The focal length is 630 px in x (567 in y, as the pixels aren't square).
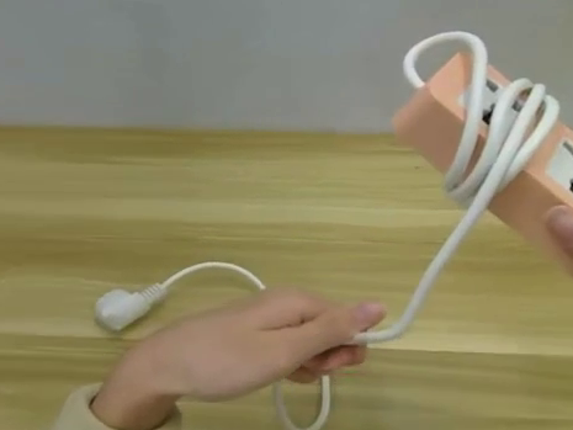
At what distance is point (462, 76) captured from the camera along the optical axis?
0.897ft

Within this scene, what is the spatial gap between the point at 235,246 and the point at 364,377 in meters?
0.19

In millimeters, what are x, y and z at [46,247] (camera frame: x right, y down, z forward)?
(-234, 35, 609)

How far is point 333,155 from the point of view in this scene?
2.301 ft

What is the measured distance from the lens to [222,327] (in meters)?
0.32

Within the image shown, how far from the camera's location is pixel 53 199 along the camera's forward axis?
25.63 inches

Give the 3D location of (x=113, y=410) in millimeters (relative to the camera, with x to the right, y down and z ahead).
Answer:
(-88, 109, 318)

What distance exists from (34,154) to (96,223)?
0.14 m

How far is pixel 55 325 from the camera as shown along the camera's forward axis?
0.55 m

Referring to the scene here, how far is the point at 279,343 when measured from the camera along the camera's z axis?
1.065 ft

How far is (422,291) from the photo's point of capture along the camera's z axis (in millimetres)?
285

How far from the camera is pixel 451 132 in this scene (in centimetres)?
26.4

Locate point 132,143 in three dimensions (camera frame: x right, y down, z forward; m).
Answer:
(-0.177, -0.091, 0.716)

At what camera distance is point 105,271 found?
1.933ft
